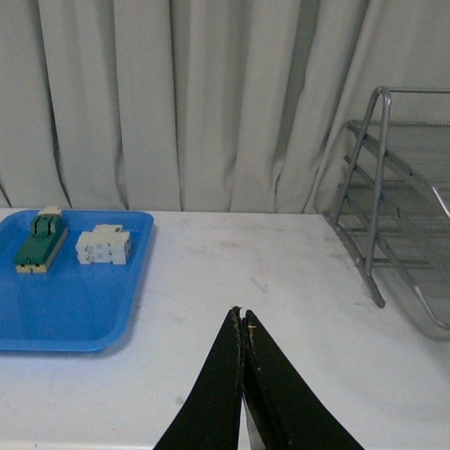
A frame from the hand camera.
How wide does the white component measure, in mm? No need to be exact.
approx. 80 millimetres

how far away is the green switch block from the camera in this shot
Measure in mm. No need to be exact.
approx. 580 millimetres

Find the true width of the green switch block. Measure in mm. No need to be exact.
approx. 55 millimetres

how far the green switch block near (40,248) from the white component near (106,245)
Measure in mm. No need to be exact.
approx. 104 millimetres

